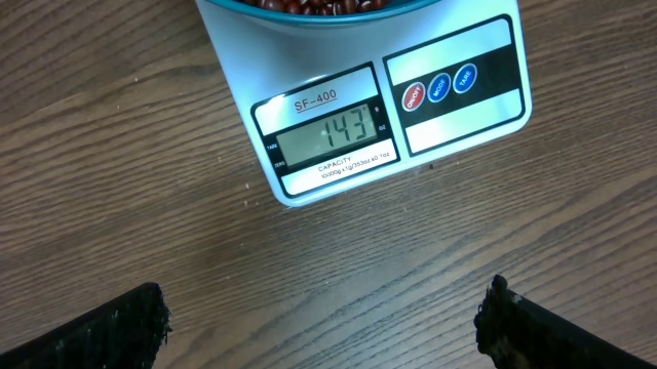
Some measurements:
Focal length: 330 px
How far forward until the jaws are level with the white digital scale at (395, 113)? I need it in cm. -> 10.8 cm
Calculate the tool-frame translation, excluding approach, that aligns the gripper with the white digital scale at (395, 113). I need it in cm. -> right: 3.6 cm and up: 2.8 cm
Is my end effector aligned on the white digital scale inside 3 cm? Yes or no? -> no
